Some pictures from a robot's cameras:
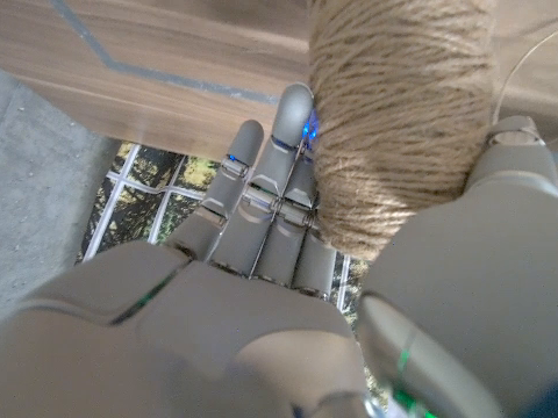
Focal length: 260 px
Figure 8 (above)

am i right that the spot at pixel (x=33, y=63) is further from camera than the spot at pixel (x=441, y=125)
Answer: yes
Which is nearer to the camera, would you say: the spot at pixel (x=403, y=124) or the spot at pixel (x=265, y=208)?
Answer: the spot at pixel (x=403, y=124)
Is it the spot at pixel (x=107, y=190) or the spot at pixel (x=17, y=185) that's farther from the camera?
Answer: the spot at pixel (x=107, y=190)
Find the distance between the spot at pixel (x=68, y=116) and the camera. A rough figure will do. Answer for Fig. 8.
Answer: 55 cm
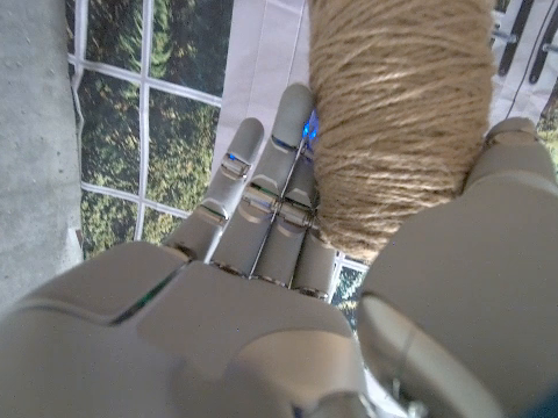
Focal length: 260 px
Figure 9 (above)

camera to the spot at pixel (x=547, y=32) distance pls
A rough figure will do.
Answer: 34 cm
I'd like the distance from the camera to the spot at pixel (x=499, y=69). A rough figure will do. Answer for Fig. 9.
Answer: 36 cm
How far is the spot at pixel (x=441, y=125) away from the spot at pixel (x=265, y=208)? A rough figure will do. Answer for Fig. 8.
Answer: 7 cm
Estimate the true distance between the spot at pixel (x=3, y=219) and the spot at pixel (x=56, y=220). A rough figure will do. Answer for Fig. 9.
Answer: 10 cm
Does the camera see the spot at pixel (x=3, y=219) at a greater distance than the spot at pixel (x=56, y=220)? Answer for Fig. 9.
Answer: no
